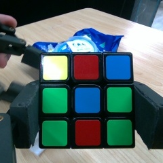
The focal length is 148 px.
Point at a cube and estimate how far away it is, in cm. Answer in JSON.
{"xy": [86, 100], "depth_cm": 8.5}
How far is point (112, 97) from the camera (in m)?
0.084
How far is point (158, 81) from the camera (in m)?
0.283
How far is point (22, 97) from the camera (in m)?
0.072
